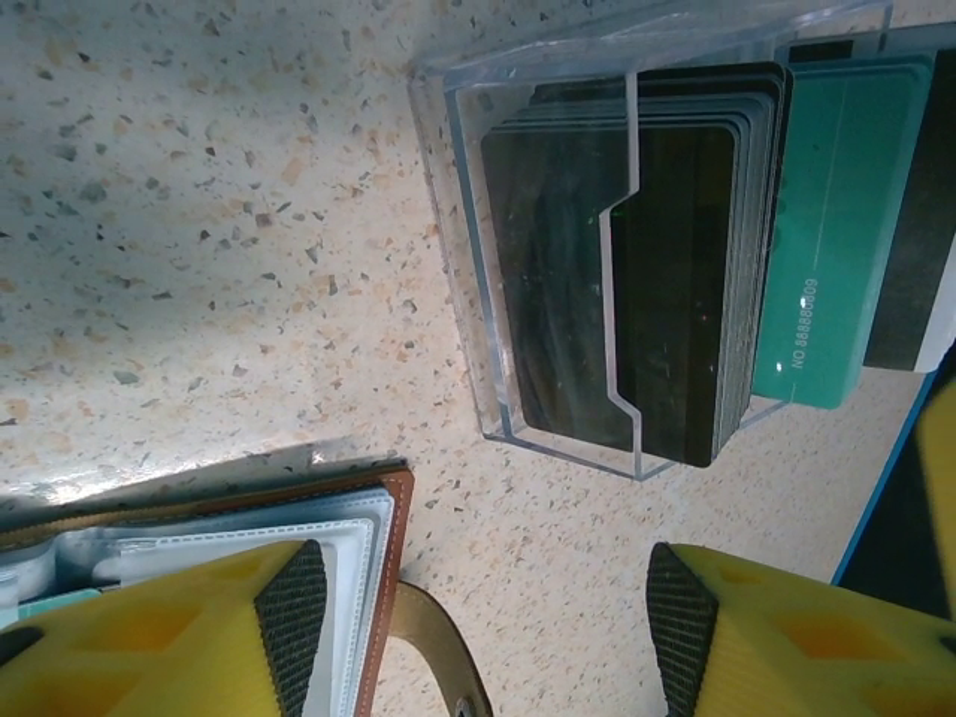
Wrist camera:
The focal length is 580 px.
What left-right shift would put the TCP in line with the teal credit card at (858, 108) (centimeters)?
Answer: From here, 7.8 centimetres to the right.
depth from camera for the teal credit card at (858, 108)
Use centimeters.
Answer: The camera is 12.2 centimetres from the teal credit card at (858, 108).
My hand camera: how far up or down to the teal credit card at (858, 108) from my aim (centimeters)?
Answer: You need 6.5 centimetres up.
